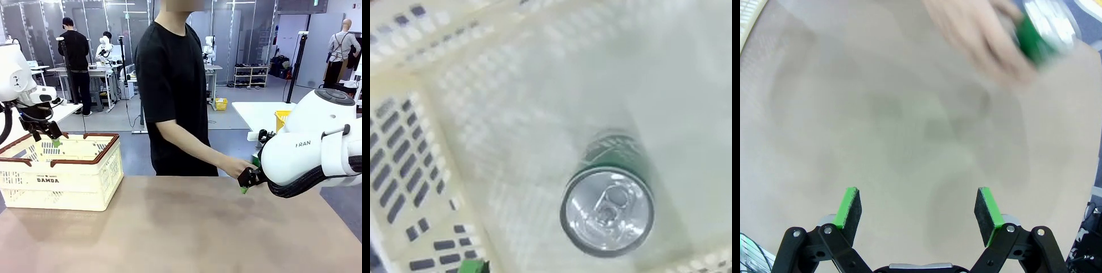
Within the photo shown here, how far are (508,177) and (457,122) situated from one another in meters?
0.064

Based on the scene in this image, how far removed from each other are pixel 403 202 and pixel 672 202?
21.0 cm

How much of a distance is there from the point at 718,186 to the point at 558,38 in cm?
17.6

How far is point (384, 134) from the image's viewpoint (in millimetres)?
313

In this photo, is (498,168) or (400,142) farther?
(498,168)

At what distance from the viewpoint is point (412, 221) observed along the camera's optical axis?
30.6 cm

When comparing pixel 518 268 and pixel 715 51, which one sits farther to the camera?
pixel 518 268

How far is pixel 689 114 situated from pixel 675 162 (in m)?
0.040

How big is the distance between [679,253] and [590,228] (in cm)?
15.9

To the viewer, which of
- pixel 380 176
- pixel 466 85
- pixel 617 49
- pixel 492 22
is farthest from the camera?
pixel 466 85

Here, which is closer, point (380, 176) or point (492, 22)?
point (380, 176)

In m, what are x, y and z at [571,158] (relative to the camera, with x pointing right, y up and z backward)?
(0.017, -0.018, -0.371)

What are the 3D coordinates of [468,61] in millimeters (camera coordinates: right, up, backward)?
(-70, 63, -373)

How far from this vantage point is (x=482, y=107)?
379 mm

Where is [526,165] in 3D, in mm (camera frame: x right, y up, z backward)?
(-21, -25, -380)

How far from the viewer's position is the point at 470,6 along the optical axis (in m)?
0.258

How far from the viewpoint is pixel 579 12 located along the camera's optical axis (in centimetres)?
34.8

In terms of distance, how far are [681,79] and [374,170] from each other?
0.236m

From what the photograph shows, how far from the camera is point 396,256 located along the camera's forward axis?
0.277 m

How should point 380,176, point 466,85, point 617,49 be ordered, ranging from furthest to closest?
point 466,85, point 617,49, point 380,176

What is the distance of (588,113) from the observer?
362 millimetres

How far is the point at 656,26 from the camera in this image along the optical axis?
13.35 inches

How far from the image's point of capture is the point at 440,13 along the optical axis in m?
0.249
